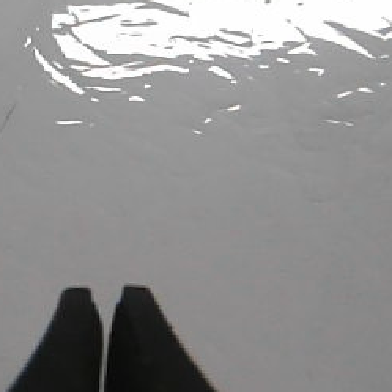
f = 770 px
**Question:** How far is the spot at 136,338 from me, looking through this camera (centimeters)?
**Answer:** 9.7 cm.

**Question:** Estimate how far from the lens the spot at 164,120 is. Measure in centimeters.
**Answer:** 29.7 cm.

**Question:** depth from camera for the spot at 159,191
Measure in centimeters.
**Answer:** 28.9 cm.

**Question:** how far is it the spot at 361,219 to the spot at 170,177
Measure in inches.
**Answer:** 2.8 in.

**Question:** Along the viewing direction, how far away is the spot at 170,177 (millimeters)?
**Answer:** 291 mm.

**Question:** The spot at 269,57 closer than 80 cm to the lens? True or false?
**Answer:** True.

